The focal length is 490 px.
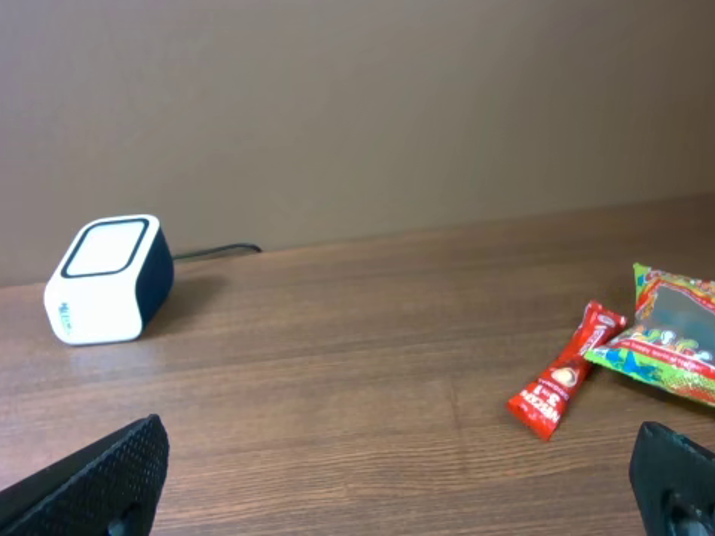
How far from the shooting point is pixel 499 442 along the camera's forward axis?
310mm

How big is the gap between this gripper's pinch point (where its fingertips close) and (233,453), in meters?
0.279

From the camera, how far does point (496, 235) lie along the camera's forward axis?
0.587 meters

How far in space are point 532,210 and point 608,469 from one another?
0.402 metres

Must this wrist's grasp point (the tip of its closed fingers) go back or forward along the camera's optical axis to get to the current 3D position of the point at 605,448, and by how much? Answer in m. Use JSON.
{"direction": "forward", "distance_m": 0.197}

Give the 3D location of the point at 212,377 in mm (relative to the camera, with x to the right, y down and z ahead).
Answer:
(-121, 92, 419)

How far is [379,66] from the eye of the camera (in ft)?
1.745

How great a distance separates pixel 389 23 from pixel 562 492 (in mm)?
467

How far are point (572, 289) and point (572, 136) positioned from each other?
22.3 centimetres

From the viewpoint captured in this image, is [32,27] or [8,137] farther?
[8,137]

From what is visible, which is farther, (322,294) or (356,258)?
(356,258)

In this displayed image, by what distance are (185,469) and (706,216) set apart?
0.625m

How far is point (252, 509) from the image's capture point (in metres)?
0.297

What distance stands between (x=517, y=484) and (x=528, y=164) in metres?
0.419

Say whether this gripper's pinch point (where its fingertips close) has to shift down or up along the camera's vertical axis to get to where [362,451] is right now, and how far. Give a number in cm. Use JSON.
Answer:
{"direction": "down", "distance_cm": 8.8}

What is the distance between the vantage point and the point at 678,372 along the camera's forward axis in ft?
1.008

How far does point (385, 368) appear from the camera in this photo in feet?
1.302

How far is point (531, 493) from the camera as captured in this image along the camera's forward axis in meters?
0.274

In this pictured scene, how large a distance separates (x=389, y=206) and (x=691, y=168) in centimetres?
40.0

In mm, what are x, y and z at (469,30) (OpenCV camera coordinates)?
(123, -259, 515)

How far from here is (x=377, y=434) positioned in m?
0.334

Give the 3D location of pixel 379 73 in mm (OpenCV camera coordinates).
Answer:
(25, -216, 536)

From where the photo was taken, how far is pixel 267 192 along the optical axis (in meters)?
0.602

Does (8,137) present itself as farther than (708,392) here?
Yes

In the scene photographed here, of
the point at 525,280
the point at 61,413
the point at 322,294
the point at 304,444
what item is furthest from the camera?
the point at 322,294

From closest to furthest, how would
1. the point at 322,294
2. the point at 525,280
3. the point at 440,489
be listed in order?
1. the point at 440,489
2. the point at 525,280
3. the point at 322,294

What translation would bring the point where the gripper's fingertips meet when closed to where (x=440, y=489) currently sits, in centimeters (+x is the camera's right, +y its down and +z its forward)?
(4.2, 9.9, 19.3)
